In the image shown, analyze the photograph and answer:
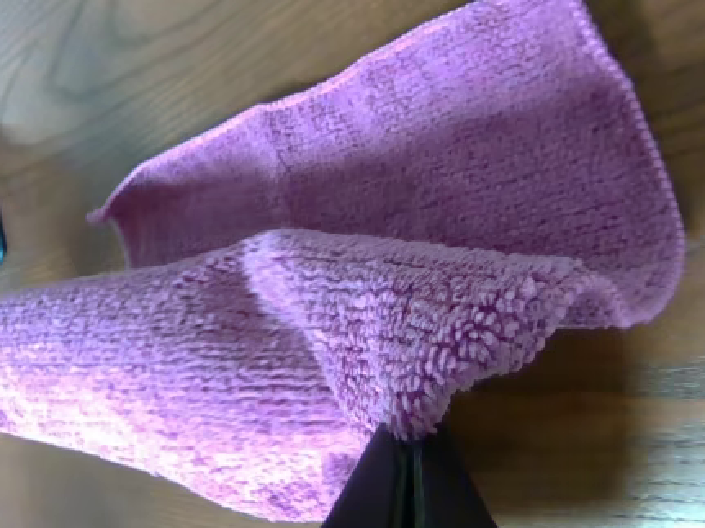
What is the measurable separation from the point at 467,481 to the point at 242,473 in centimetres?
10.4

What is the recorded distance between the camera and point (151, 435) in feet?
0.551

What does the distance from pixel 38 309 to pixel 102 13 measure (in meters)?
0.209

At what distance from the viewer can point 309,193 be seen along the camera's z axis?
0.692 feet

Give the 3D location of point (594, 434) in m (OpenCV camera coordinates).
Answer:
(0.072, 0.050, 0.150)

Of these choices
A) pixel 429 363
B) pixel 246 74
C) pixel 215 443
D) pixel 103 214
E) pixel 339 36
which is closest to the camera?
pixel 429 363

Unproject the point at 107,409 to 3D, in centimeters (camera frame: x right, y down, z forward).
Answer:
(-7.8, 4.7, 17.9)

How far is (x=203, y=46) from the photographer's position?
267 millimetres

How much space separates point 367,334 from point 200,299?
77 mm

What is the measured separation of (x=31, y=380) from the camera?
21.0 centimetres

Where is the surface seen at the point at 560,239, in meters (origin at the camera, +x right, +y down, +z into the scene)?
(0.059, -0.007, 0.146)

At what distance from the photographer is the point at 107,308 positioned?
7.31 inches

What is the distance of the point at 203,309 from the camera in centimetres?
16.0

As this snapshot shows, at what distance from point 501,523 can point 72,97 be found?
0.358 meters

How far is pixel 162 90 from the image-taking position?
294 millimetres

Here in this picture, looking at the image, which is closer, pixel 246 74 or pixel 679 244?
pixel 679 244

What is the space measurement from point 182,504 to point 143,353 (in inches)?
7.28

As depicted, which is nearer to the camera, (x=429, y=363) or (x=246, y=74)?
(x=429, y=363)

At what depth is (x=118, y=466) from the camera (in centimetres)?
35.7

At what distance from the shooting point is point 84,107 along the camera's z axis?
1.165 feet

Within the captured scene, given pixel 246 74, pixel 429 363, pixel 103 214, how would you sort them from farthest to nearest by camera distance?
pixel 103 214 → pixel 246 74 → pixel 429 363

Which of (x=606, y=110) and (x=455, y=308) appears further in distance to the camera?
(x=606, y=110)
